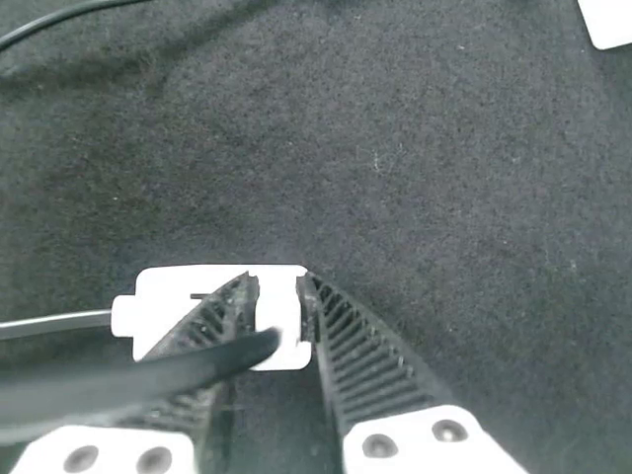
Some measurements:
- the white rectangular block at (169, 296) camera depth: 13 centimeters
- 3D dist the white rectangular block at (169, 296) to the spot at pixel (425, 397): 8 centimeters
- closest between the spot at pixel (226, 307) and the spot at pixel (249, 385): The spot at pixel (226, 307)
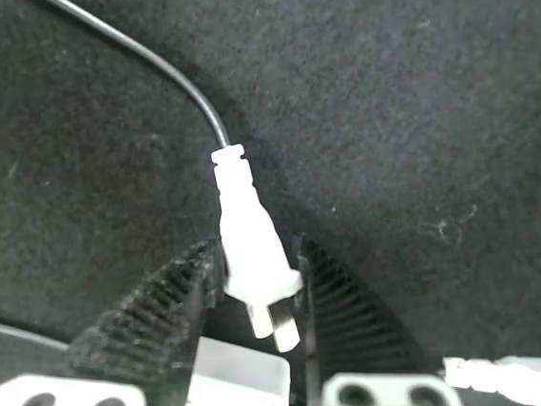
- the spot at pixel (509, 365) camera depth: 13 centimeters
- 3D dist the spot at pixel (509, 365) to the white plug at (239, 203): 9 centimeters
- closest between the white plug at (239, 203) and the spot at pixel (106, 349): The spot at pixel (106, 349)
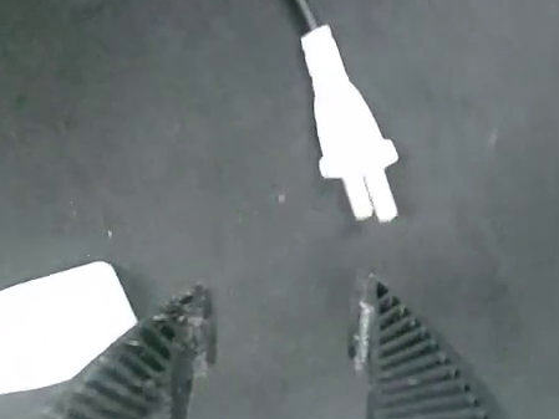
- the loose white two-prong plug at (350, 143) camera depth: 17 centimeters
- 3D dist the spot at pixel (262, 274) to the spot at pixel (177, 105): 6 centimeters
